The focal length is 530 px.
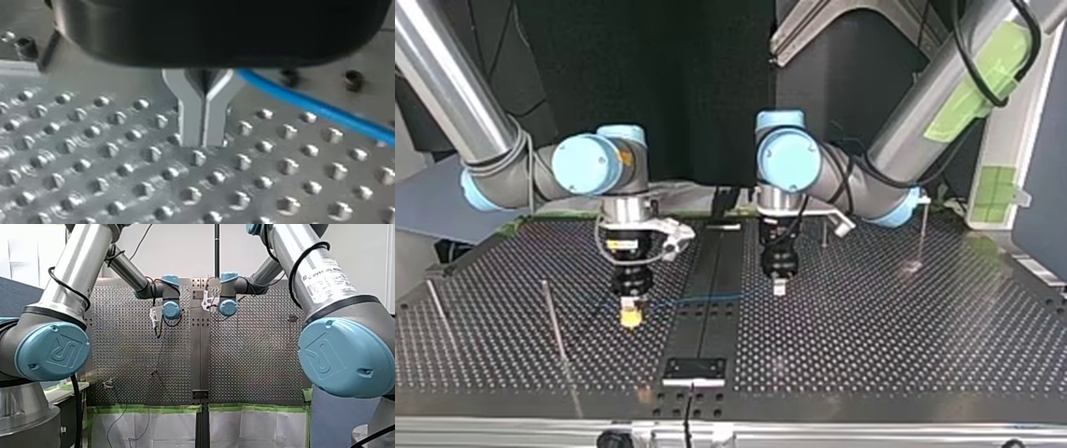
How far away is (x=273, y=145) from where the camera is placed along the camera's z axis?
24.2 cm

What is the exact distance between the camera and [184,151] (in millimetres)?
240

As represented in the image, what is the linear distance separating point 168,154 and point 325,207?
7.0 centimetres

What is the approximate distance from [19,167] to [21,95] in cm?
4.7

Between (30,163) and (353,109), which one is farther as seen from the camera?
(353,109)

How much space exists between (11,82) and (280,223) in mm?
154

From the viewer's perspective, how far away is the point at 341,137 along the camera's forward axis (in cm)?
24.5

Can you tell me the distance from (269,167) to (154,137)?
5.4 cm

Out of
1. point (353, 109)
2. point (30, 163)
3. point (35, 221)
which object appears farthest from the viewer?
point (353, 109)

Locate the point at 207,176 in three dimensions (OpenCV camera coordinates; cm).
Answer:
(0.4, 2.8, 23.1)

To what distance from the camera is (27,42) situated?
284mm

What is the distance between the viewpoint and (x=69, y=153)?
24.0 cm

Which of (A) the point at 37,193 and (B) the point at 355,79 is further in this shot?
(B) the point at 355,79

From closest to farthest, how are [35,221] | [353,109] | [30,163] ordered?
1. [35,221]
2. [30,163]
3. [353,109]

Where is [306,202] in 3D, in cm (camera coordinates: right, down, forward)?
(4.5, 3.7, 22.1)

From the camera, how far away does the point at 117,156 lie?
239 millimetres

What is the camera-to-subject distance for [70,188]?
0.744 feet

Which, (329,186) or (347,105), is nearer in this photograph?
(329,186)

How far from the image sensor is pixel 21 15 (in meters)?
0.305

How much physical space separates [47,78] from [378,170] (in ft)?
0.547

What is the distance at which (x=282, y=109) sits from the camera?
25.7cm

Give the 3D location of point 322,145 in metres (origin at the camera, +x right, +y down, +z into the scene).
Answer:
(0.056, 0.015, 0.242)
